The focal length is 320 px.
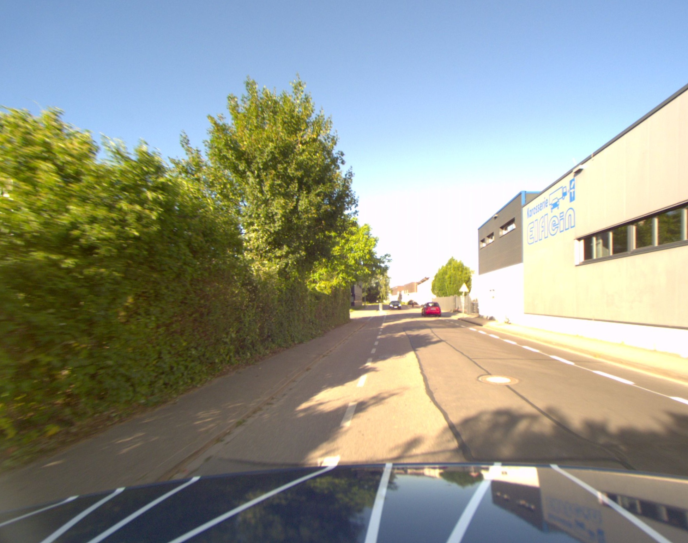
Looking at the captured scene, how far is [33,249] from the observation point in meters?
4.14

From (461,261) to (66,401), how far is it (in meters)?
43.8

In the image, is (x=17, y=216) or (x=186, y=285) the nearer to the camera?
(x=17, y=216)

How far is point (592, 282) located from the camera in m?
11.5

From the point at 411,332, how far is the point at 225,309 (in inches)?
469

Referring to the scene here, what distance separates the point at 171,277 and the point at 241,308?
9.04 feet

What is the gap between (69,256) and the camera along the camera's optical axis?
4.41m

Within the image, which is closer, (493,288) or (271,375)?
(271,375)

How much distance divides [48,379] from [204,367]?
3.05 meters

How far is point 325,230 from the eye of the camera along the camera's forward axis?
1139 cm

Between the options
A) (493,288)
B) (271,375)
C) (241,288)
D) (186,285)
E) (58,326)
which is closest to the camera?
(58,326)

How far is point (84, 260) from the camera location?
17.5 feet

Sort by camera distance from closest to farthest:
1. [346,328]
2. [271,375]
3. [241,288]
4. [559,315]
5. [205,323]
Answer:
[205,323] → [271,375] → [241,288] → [559,315] → [346,328]

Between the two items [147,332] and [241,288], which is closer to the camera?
[147,332]

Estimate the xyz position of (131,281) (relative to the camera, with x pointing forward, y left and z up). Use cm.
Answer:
(505, 294, -18)

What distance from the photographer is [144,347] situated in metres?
5.24

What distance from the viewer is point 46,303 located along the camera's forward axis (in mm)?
4085

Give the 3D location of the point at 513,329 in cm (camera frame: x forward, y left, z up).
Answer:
(1864, -1070, -362)

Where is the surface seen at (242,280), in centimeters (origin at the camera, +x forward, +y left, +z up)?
(813, 233, -24)

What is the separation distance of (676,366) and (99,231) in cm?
1258

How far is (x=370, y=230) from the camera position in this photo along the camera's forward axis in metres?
25.8

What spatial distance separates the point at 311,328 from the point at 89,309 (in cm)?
1125

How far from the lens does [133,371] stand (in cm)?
509
